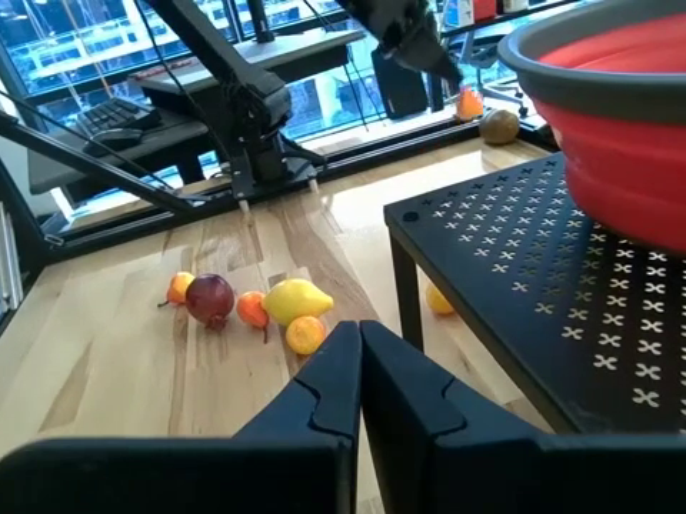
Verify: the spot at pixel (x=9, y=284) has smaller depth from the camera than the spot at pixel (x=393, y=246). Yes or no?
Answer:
no
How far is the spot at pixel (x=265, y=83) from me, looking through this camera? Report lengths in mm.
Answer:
641 millimetres
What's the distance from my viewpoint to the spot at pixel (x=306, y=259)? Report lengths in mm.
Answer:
525 millimetres
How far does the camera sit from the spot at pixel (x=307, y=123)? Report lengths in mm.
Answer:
3416 millimetres
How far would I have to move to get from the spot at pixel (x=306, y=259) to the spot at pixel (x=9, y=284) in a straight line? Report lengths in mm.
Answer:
399 millimetres
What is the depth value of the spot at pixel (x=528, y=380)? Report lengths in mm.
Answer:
158 millimetres
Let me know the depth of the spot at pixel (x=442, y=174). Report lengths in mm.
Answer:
645 millimetres
